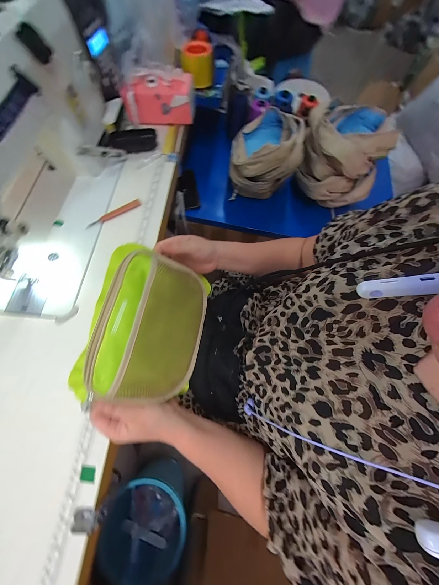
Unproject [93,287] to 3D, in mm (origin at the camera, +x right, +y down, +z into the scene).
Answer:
(-236, -10, 368)

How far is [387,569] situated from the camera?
0.14 metres

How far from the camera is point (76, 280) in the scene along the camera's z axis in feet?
1.25

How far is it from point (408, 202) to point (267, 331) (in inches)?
8.56

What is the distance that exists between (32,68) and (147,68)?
10.94 inches

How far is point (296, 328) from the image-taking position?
9.92 inches

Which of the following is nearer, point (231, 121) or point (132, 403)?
point (132, 403)

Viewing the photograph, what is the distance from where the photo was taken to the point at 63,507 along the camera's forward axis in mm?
270

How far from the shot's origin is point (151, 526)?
714 mm

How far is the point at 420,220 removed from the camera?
0.20 meters

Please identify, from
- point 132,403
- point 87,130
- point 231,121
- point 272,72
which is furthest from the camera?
point 272,72

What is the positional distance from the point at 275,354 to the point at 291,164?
1.707ft

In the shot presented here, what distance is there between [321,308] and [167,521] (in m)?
1.00

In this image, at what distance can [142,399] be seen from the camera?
0.837 ft

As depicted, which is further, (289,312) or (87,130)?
(87,130)

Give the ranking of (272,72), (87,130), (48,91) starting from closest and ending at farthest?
(48,91) < (87,130) < (272,72)

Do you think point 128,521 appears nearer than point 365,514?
No

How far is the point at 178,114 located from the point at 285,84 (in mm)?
948

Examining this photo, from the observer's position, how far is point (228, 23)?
0.62m

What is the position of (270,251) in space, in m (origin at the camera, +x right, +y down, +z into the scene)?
(0.100, -0.080, 0.389)

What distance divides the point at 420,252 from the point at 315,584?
13.98 inches

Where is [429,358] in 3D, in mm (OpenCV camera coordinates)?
(168, 53, 158)

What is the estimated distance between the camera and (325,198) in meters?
0.59
